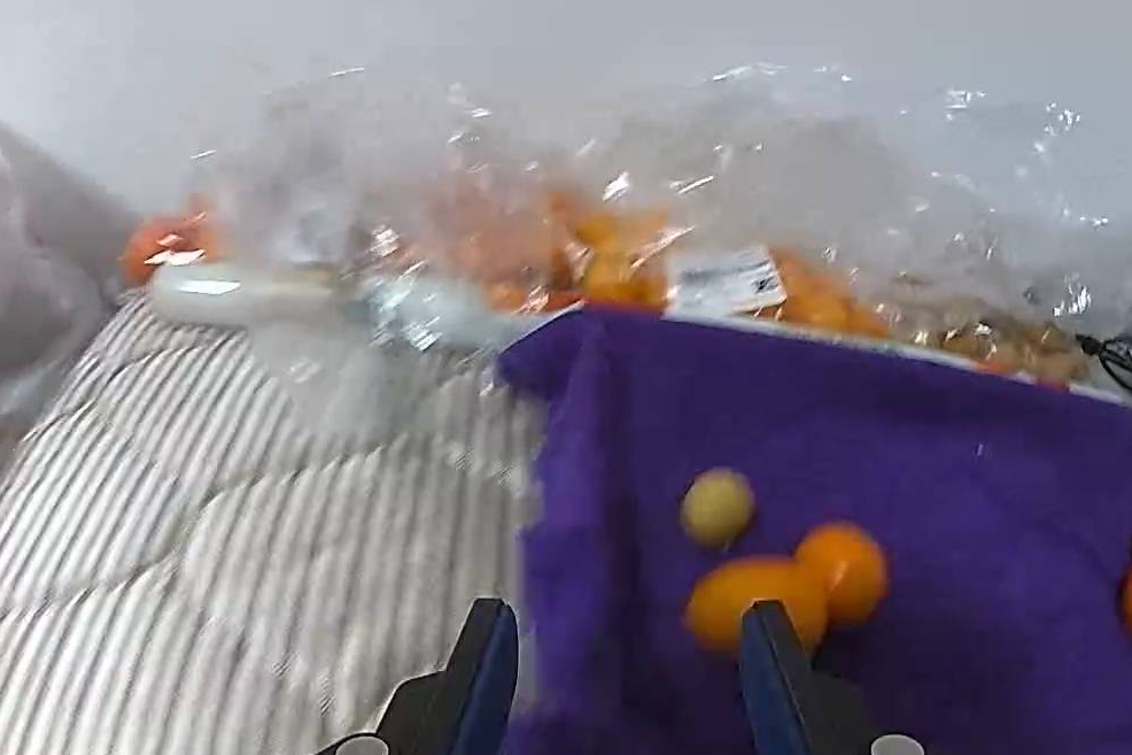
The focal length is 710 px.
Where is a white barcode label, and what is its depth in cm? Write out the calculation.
Location: (738, 282)
Edges: (667, 282), (782, 282)
Size in the image = 782 - 667 = 115 px
Actual size ~ 6.0 cm
Depth = focal length * actual size / size in the image = 710 * 6.0 / 115 = 37.0 cm
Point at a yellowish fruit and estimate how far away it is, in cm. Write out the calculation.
Location: (719, 505)
Edges: (696, 540), (740, 474)
Size in the image = sqrt((740 - 696)**2 + (540 - 474)**2) = 79 px
Actual size ~ 2.7 cm
Depth = focal length * actual size / size in the image = 710 * 2.7 / 79 = 24.3 cm
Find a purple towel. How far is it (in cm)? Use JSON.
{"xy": [1006, 500], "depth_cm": 29.6}
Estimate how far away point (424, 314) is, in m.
0.288
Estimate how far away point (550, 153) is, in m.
0.350
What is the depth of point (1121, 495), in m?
0.316
